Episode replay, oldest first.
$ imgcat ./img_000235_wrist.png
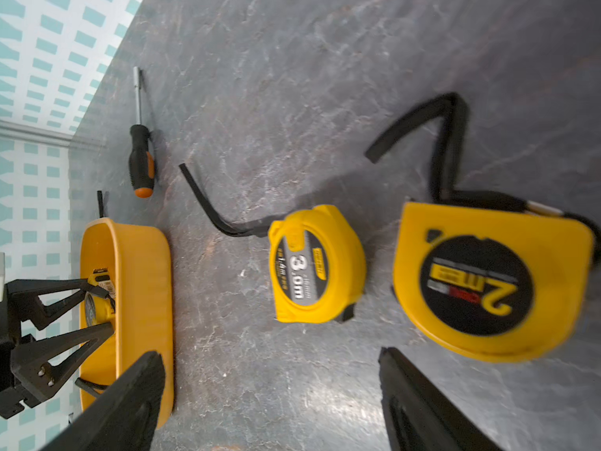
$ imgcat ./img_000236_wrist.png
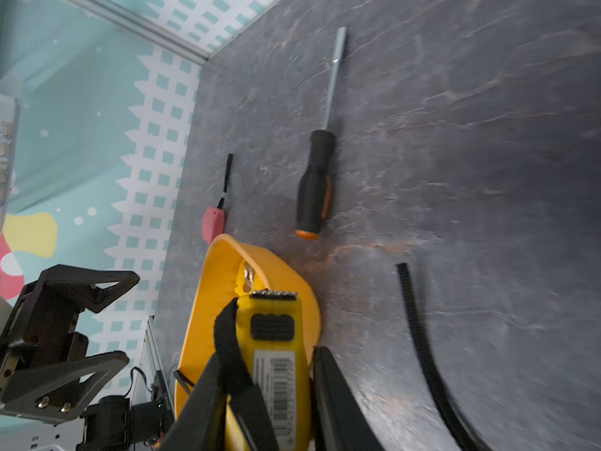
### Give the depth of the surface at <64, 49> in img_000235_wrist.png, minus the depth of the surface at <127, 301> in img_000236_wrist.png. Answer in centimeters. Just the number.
-26.2

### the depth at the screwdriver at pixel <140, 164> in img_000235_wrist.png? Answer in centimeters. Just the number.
31.8

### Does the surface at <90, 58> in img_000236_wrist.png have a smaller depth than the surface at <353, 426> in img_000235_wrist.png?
no

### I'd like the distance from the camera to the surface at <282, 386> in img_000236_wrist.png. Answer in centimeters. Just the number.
8.0

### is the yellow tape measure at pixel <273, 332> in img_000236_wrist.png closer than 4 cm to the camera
no

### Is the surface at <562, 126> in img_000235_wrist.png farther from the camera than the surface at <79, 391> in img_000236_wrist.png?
no

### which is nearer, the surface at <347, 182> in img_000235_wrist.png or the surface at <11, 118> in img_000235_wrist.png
surface at <347, 182> in img_000235_wrist.png

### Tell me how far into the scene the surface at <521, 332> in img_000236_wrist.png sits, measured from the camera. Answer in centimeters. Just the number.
15.3

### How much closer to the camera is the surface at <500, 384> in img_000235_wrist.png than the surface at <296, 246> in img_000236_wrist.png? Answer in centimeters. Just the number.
16.5

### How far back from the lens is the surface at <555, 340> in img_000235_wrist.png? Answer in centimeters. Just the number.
9.9

